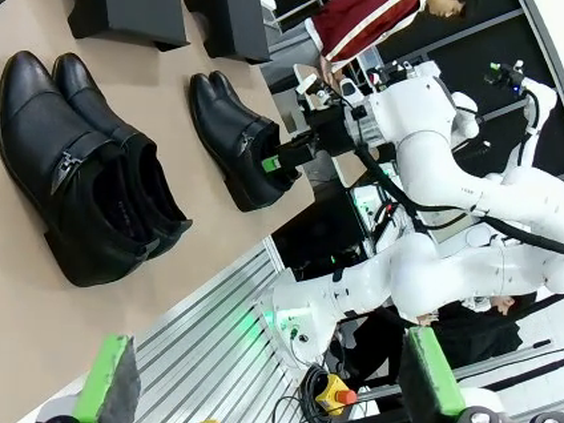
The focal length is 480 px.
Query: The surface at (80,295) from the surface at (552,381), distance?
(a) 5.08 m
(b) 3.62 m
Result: b
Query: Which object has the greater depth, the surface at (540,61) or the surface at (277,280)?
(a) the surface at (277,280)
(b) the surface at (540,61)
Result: b
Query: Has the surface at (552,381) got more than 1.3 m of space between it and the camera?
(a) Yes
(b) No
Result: a
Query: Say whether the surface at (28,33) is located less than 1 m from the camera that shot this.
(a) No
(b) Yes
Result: b
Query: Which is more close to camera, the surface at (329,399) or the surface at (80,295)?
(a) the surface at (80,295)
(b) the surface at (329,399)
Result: a
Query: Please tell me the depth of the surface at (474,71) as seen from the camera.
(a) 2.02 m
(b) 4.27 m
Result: b
